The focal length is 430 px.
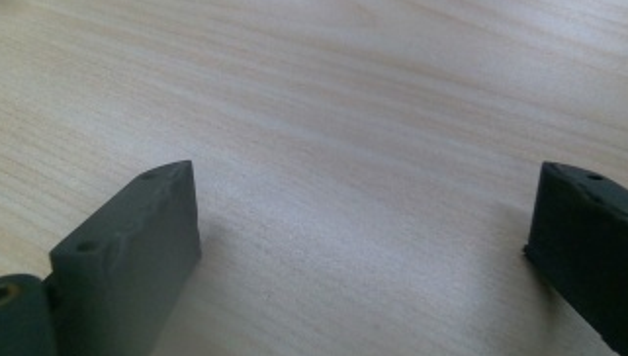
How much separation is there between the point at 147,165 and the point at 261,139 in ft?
0.104

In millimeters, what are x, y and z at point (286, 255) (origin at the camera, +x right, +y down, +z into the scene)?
(-7, 19, 106)

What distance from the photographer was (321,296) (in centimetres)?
10.2

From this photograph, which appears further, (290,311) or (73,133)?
(73,133)

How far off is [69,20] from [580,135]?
0.544 ft

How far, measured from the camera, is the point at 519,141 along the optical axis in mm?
118

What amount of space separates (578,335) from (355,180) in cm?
6.3

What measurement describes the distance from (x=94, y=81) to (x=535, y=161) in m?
0.132

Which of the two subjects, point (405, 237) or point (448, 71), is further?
point (448, 71)

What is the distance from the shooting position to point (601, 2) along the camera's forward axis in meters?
0.141

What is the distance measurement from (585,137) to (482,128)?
0.029 meters

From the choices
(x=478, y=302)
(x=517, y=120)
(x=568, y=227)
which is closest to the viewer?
(x=568, y=227)

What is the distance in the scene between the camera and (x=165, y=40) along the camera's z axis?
13.8cm

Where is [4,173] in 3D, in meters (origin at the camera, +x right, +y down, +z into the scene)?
(-0.084, -0.001, 0.118)

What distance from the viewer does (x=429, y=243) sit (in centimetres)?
10.6

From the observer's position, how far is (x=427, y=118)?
0.401 ft

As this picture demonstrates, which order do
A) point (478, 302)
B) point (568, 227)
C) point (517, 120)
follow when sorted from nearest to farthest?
1. point (568, 227)
2. point (478, 302)
3. point (517, 120)

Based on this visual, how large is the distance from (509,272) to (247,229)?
0.065 m

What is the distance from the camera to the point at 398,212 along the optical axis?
11.0 centimetres

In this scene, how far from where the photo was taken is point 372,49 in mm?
134

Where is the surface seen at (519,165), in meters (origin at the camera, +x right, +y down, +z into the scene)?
(0.057, -0.004, 0.115)

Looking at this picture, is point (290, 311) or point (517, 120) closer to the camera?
point (290, 311)

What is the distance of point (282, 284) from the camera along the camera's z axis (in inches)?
4.06
